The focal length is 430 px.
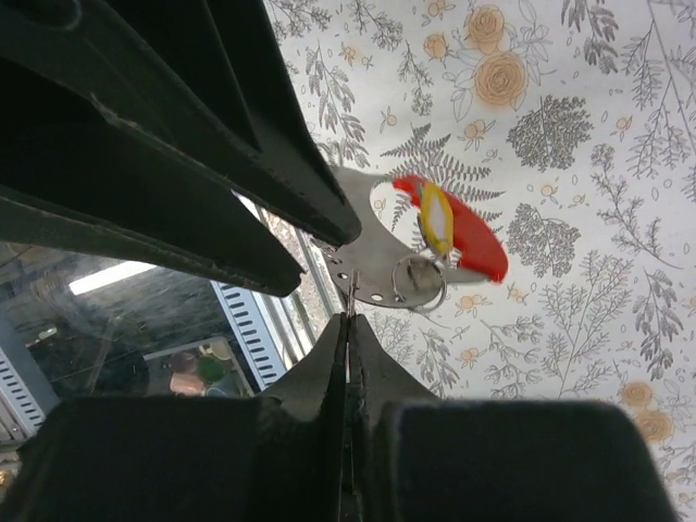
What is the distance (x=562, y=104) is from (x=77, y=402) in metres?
0.378

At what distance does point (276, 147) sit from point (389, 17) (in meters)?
0.296

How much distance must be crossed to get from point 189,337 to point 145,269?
90 millimetres

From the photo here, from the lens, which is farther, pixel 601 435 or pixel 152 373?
pixel 152 373

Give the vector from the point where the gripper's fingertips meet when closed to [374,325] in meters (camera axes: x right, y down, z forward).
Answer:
(0.024, 0.042, 0.281)

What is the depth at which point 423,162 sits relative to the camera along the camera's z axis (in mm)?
367

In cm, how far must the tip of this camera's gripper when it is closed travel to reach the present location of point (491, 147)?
26.2

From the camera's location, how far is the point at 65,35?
6.1 cm

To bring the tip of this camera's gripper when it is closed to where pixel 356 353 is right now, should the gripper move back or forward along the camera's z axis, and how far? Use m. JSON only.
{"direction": "back", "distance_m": 0.046}

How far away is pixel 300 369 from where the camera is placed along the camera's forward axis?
93 mm

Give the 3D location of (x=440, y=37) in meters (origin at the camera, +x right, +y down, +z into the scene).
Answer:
(0.070, -0.179, 0.332)

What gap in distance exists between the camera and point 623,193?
1.130 feet

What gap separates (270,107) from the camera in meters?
0.101

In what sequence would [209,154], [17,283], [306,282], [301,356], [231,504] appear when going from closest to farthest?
[231,504] → [209,154] → [306,282] → [301,356] → [17,283]

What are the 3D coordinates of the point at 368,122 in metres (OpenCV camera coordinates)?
(0.014, -0.123, 0.364)

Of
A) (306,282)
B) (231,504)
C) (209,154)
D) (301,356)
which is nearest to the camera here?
(231,504)

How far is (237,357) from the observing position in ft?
1.569

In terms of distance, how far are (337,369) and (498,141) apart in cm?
31.1

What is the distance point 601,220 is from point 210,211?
347 mm

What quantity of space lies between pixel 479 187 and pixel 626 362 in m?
0.218

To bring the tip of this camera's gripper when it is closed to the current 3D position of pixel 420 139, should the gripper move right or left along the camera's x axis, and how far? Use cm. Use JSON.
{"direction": "right", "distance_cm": 5.9}

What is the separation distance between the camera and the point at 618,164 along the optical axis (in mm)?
338

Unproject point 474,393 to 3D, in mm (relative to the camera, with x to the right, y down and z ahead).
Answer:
(126, 130, 435)

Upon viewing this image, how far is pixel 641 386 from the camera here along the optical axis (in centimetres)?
39.9

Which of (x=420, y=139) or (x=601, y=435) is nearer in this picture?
(x=601, y=435)

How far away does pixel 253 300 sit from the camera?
1.465 feet

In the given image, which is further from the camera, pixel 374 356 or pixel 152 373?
pixel 152 373
